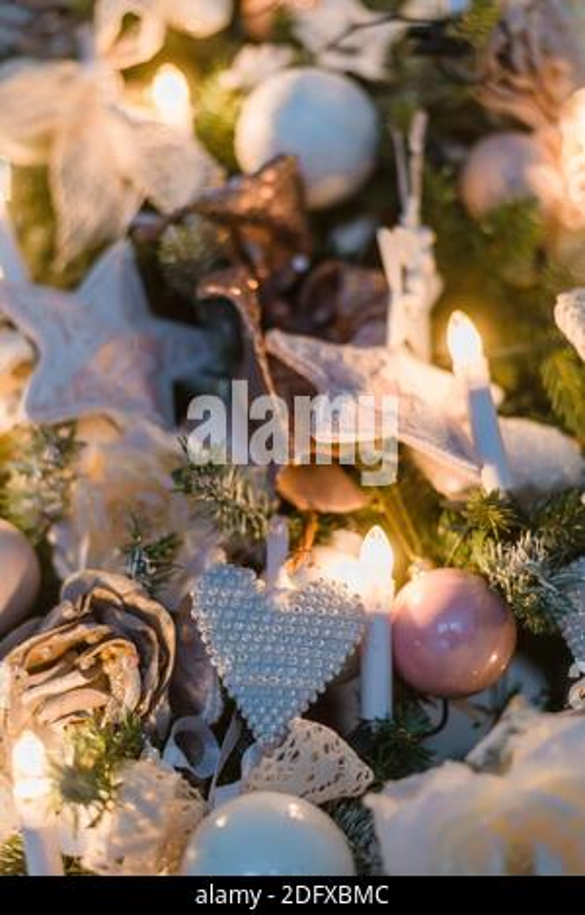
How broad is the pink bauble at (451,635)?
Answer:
Approx. 6.1 cm
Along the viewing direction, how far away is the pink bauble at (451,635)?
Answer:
Approx. 77.4 cm
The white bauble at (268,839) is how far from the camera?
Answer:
Approx. 68.6 cm
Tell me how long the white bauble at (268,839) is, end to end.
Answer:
Approx. 6.7 cm
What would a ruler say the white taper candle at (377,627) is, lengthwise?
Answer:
Approx. 9.6 cm
